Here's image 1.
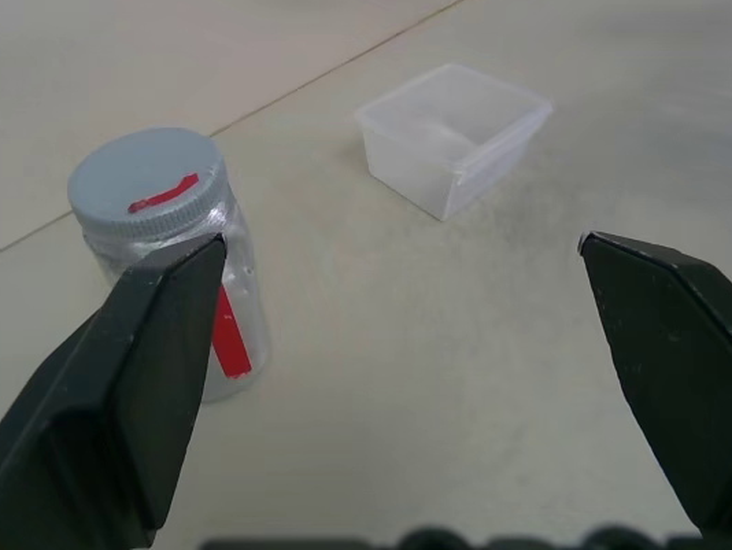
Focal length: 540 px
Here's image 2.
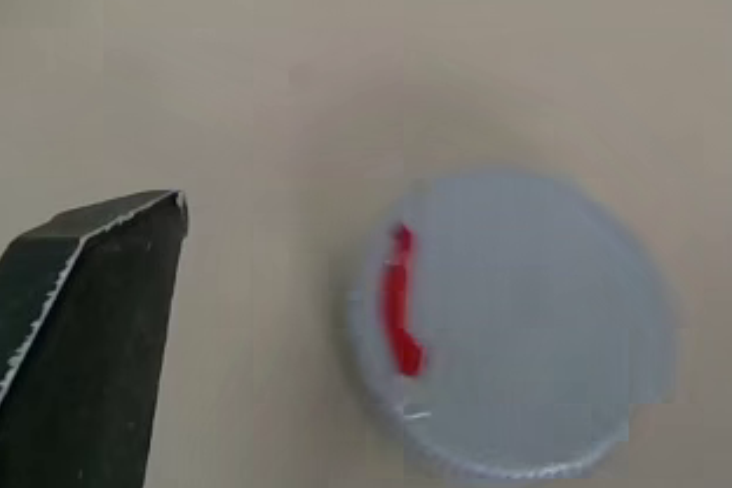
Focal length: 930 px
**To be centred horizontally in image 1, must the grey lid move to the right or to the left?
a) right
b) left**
a) right

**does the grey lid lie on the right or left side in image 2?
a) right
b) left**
a) right

